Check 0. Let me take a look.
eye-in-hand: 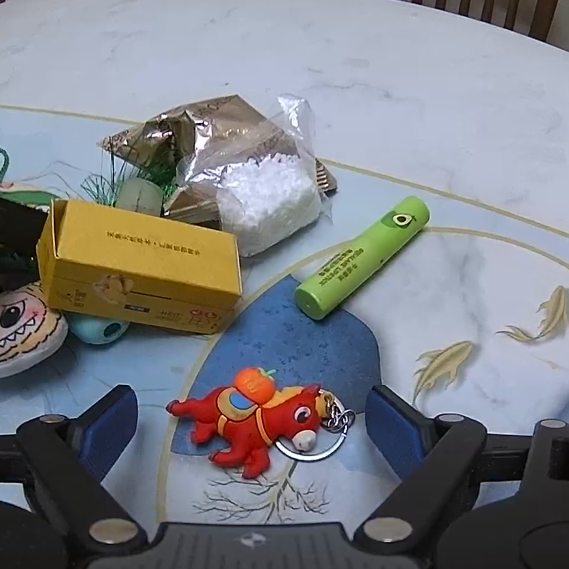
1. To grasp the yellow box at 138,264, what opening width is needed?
About 4.2 centimeters
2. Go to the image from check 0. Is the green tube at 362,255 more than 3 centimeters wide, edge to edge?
No
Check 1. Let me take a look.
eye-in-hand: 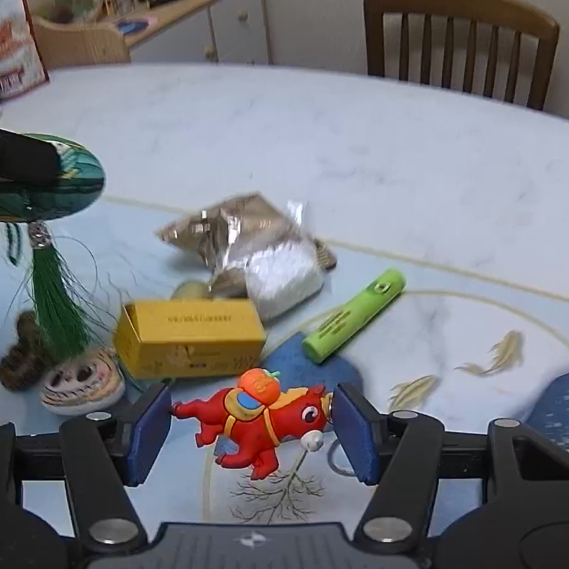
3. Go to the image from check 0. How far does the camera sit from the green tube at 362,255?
About 19.7 centimeters
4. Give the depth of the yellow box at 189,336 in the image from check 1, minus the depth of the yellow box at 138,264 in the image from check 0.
7.8 centimeters
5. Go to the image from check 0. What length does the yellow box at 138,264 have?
About 8.0 centimeters
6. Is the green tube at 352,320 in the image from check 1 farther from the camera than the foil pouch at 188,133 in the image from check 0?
Yes
